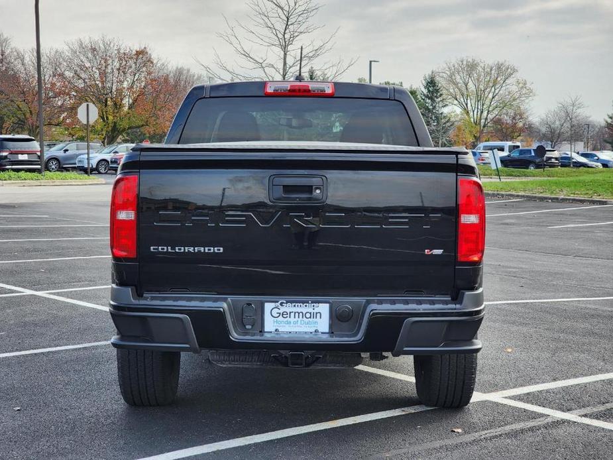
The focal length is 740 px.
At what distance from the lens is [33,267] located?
974 cm

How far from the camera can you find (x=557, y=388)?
475 centimetres

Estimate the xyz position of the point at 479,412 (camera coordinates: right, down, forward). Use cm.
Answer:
(101, 106, 430)

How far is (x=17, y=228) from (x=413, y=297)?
1221 centimetres

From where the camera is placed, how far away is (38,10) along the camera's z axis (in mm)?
29047

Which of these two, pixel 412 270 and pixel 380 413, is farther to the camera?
pixel 380 413

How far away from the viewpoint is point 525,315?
7.10m

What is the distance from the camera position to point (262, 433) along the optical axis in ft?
12.9

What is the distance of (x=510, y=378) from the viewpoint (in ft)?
16.4

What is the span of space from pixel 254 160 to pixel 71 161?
120 feet

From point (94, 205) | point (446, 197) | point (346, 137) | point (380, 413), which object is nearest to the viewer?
point (446, 197)

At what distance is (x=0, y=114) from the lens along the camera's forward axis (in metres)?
52.2

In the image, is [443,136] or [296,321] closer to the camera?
[296,321]

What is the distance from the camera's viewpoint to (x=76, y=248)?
11.6 metres

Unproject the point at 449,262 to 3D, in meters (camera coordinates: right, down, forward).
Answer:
(0.71, 0.16, 3.64)

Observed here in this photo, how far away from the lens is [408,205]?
361cm

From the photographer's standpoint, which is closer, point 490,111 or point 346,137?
point 346,137

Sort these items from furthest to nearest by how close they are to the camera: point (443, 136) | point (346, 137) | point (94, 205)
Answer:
point (443, 136) → point (94, 205) → point (346, 137)

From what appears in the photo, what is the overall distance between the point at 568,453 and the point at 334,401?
1.42 metres

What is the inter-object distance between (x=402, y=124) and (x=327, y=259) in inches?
73.9

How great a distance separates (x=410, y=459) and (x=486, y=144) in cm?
5789

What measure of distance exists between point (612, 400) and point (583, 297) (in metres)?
3.77

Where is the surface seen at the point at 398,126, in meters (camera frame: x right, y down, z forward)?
(0.65, -0.73, 5.18)
